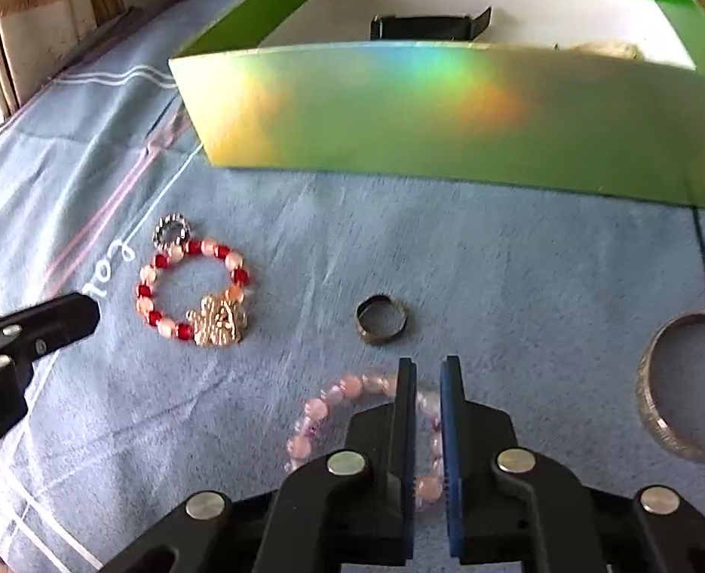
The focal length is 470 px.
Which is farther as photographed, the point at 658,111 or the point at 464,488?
the point at 658,111

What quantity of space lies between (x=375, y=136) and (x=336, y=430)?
131mm

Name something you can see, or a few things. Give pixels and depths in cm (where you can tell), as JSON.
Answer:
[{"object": "dark ring", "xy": [383, 320]}, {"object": "red-and-pink bead bracelet", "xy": [189, 292]}, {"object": "black watch", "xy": [427, 26], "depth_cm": 29.1}, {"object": "green box", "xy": [468, 119], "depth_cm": 18.4}, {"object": "silver beaded ring", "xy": [172, 232]}, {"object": "pink bead bracelet", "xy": [317, 421]}]

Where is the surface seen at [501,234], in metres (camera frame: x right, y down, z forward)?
(0.064, -0.023, 0.194)

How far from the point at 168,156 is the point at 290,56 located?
141 mm

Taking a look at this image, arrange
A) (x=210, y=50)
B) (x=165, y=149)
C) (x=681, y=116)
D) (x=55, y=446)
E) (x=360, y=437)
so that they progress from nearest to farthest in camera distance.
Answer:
(x=360, y=437)
(x=681, y=116)
(x=55, y=446)
(x=210, y=50)
(x=165, y=149)

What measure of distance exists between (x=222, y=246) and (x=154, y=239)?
0.158 feet

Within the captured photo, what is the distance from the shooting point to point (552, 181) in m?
0.196

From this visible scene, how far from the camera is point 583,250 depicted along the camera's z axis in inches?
7.03

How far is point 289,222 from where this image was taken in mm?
223

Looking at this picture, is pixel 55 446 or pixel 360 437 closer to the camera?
pixel 360 437

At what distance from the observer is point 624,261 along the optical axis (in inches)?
6.73

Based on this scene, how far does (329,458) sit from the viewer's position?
0.273ft

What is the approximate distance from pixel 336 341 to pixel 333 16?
297mm

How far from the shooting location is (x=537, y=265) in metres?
0.180

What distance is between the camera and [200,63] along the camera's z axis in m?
0.199

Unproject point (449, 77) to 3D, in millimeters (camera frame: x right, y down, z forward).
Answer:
(37, -84, 169)

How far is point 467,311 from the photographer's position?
17.5 cm
